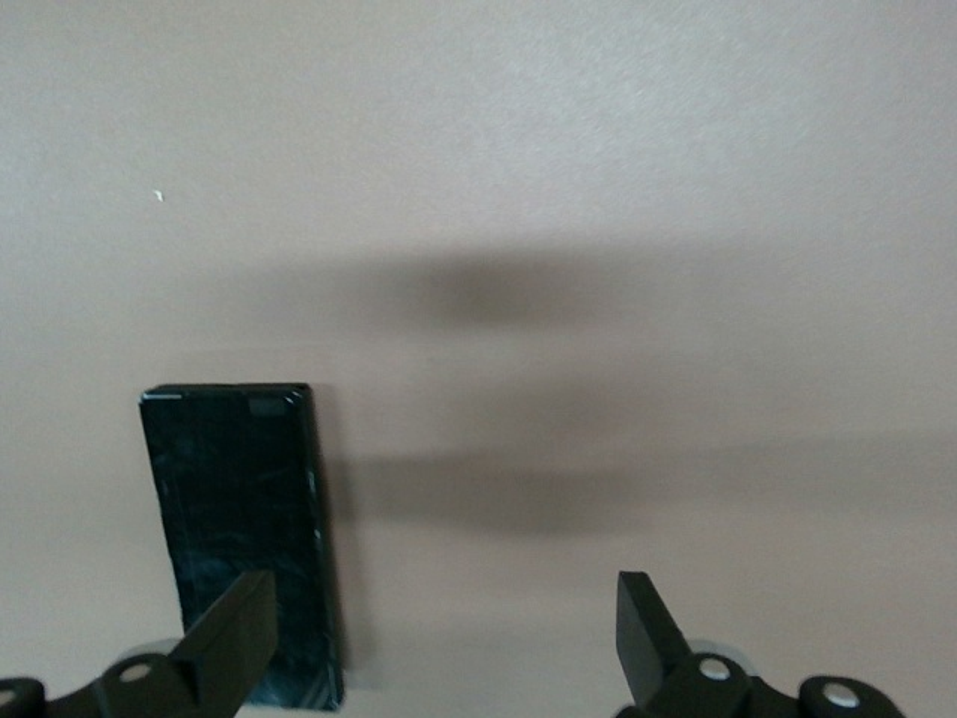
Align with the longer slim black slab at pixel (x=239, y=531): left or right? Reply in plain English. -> To bring the tool in line with the longer slim black slab at pixel (x=239, y=531), nudge it left.
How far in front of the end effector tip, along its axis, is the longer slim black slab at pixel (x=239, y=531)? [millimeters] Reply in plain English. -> The longer slim black slab at pixel (x=239, y=531) lies ahead of the gripper tips, along the gripper axis, by 82 mm.
